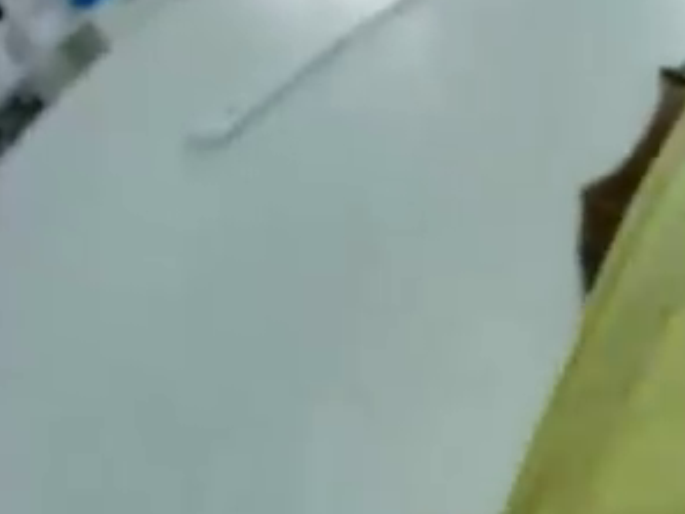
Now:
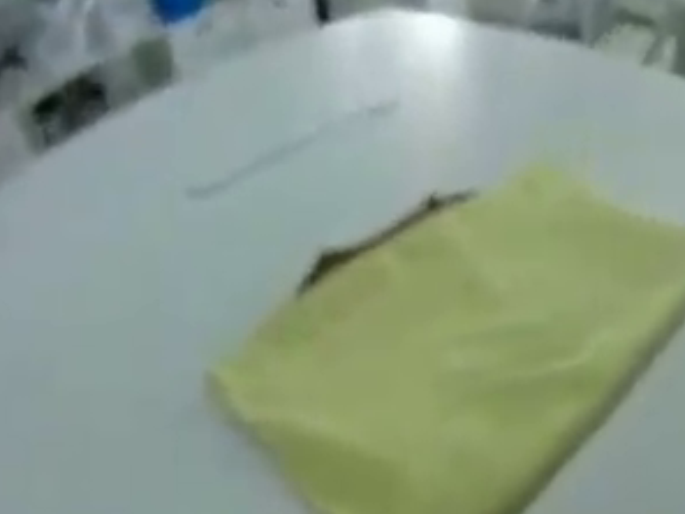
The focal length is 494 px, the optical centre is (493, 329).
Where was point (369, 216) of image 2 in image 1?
[580, 107]
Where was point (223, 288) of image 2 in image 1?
[366, 309]
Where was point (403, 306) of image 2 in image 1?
out of view
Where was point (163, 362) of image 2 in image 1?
out of view
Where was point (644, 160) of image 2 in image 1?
out of view
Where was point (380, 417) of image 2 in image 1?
out of view
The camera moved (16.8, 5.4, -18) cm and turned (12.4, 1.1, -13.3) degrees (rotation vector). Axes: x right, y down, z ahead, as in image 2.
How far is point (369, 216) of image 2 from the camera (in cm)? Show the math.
Match in image 1: (580, 107)
Lens distortion: too large to triangulate
Depth by eye ~ 42.4 cm
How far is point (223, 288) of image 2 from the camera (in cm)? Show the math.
Match in image 1: (366, 309)
Lens distortion: too large to triangulate
Depth by eye ~ 36.0 cm
